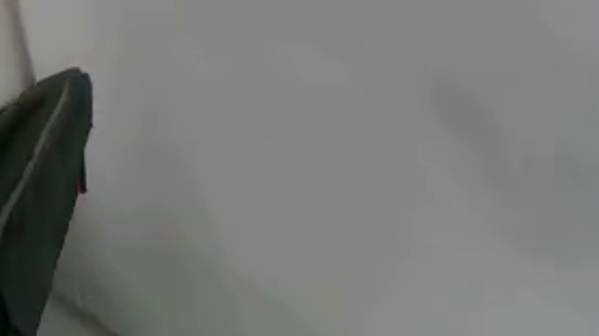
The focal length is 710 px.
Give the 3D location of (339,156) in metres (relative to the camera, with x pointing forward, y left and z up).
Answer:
(0.308, -0.018, 0.006)

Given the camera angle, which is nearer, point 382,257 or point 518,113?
point 518,113

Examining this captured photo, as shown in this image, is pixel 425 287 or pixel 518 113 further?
pixel 425 287

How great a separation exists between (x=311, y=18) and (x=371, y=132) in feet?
0.18

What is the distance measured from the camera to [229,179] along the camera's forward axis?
1.229ft

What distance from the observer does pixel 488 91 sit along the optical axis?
23.8 cm

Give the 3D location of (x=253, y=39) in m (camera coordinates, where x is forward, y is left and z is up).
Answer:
(0.292, 0.019, 0.054)

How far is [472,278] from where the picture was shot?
1.013 ft

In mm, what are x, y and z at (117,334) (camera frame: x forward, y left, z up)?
(677, 172, -157)

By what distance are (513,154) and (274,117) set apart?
0.11 m

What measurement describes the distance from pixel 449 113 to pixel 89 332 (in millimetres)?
522

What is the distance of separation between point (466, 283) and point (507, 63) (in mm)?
121

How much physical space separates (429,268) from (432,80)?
106 mm

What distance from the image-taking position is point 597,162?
0.754ft

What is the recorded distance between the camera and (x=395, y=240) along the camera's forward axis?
1.061 ft

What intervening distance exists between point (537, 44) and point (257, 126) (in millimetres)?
150

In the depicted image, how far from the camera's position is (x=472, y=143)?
25.7cm

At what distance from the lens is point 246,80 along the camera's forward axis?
0.31m

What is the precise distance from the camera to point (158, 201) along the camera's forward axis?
1.450 ft

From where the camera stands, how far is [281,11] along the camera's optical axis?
0.27m
